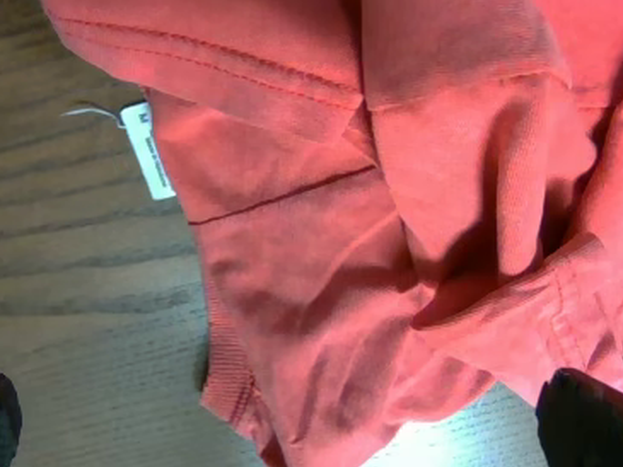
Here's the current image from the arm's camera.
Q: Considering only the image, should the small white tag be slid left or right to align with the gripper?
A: right
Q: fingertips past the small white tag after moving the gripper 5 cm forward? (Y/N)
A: N
